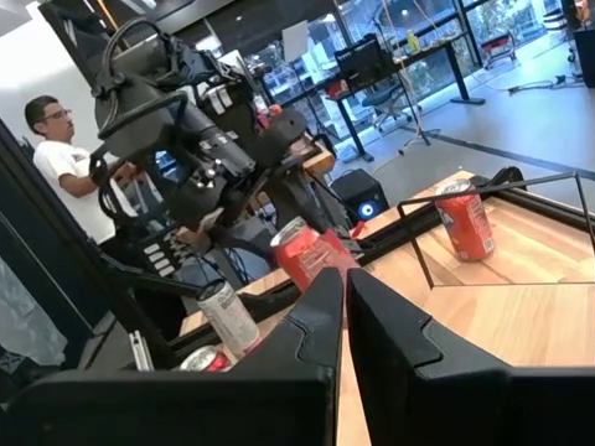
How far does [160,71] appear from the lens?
372 mm

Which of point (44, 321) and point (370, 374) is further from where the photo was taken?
point (44, 321)

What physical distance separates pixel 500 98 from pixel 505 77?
19.18 inches

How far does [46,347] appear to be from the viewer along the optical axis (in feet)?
8.283

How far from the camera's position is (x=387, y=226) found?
72.0 centimetres

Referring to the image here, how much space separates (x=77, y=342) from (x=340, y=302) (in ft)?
10.194

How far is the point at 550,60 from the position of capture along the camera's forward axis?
357.3 centimetres

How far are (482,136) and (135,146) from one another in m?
3.014

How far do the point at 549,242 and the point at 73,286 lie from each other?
293.7 centimetres

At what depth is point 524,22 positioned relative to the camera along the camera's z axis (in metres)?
3.696

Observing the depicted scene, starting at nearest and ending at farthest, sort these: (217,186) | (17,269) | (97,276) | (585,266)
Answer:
(217,186), (585,266), (97,276), (17,269)

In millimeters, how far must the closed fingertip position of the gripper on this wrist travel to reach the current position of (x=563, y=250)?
498

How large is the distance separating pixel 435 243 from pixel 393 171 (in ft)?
8.139

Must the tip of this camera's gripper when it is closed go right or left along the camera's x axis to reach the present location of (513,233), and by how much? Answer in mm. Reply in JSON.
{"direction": "right", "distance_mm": 291}

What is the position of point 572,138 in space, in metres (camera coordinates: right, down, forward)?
(1.632, -0.504, 2.341)

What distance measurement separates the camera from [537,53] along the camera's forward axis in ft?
12.681

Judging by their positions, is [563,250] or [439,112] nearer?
[563,250]

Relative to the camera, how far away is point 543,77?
3271 mm

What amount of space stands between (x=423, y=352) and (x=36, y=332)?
2.991m

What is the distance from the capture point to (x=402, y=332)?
0.069 metres

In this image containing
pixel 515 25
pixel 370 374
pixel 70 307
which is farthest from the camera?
pixel 515 25

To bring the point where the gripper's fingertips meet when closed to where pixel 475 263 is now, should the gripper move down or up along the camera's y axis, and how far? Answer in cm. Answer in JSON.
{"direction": "down", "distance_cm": 3.7}

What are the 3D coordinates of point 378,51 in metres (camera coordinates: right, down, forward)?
(0.667, -1.408, 3.300)

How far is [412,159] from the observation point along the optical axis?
3.080 metres

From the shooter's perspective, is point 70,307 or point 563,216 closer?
point 563,216

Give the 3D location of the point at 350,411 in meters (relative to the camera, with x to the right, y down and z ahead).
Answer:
(0.051, 0.182, 0.389)

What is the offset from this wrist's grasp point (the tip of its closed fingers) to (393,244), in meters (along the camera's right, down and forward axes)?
(0.144, 0.017, 0.555)
